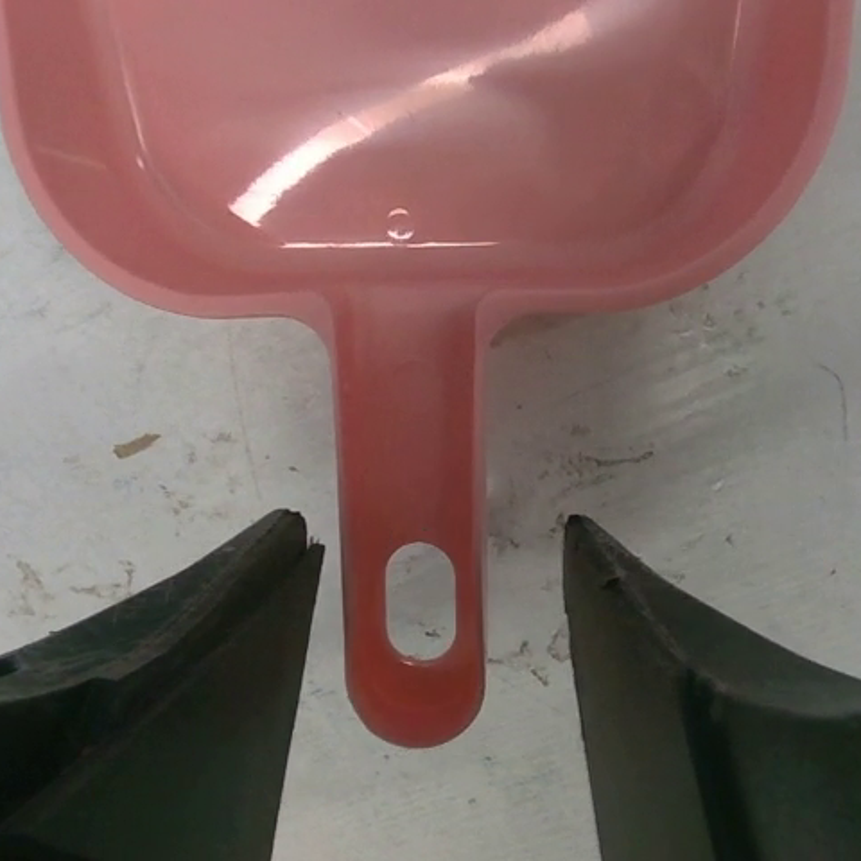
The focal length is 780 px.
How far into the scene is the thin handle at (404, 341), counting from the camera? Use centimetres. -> Seen from the camera, the thin handle at (404, 341) lies at a depth of 13.3 cm.
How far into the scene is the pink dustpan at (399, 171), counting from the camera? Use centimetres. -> Seen from the camera, the pink dustpan at (399, 171) lies at a depth of 15.4 cm.
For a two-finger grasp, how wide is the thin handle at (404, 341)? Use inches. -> The width across the thin handle at (404, 341) works out to 1.0 in.
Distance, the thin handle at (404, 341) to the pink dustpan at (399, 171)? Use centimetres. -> The vector from the thin handle at (404, 341) to the pink dustpan at (399, 171) has a length of 4.2 cm.
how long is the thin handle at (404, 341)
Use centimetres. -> The longest visible dimension of the thin handle at (404, 341) is 8.3 cm.
